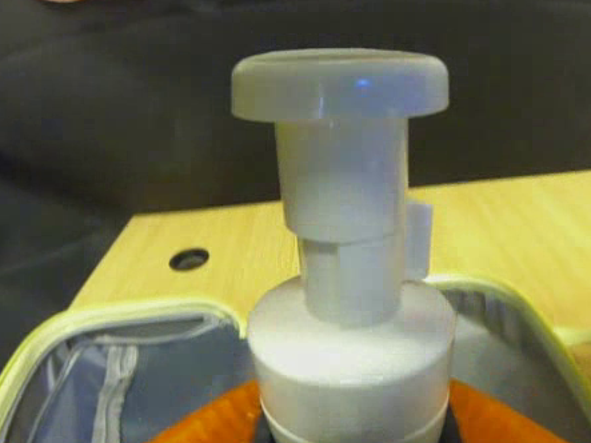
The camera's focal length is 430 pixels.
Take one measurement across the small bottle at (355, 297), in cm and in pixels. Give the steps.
Real size ≈ 4.3 cm
Opposite edges: (260, 301), (442, 295)
Apparent size = √((442 − 260)² + (301 − 295)²) = 182 px
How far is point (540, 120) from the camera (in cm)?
57.5
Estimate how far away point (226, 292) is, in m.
0.475
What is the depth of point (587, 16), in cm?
48.1
